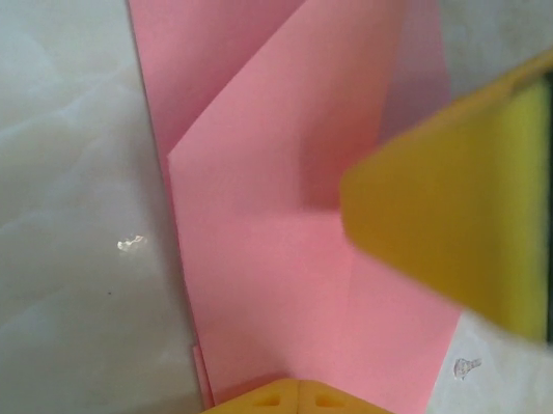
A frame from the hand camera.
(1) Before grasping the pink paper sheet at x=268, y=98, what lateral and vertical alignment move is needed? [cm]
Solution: 0.7 centimeters to the left / 6.3 centimeters up.
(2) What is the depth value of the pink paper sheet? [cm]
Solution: 9.0 centimeters.
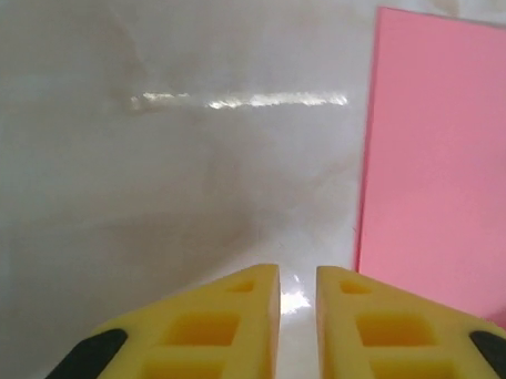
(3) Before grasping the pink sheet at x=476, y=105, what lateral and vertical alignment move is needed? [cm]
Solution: 5.4 centimeters to the right / 1.9 centimeters up.
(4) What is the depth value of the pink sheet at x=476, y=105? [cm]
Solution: 13.4 centimeters.
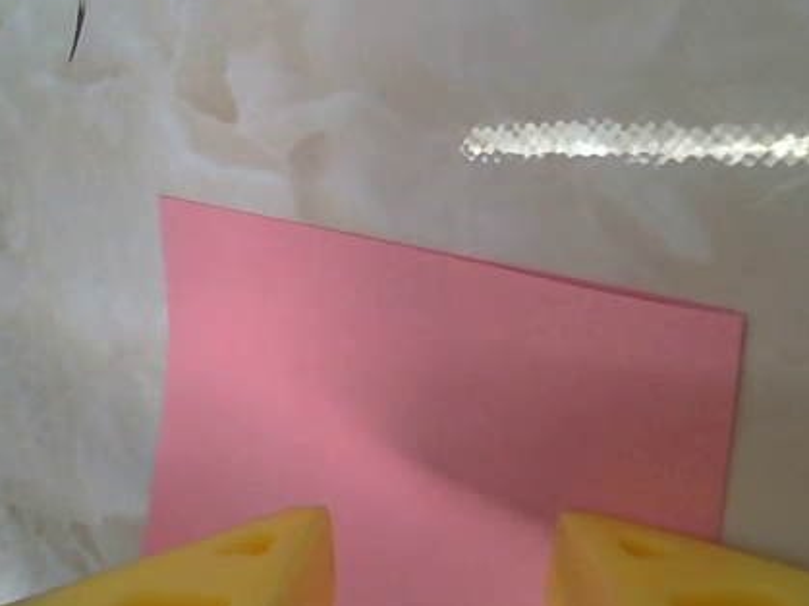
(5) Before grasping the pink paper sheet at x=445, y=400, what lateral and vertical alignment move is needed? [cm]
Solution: 0.1 centimeters to the left / 1.3 centimeters up.
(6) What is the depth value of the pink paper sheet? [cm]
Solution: 9.8 centimeters.
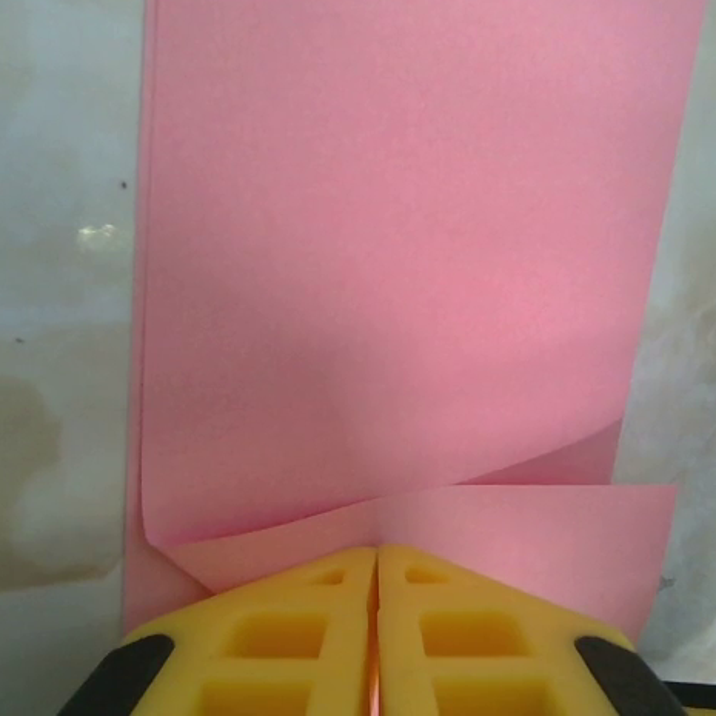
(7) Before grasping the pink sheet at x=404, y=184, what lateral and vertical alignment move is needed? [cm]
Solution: 0.4 centimeters to the right / 5.6 centimeters up.
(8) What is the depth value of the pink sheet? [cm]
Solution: 8.2 centimeters.
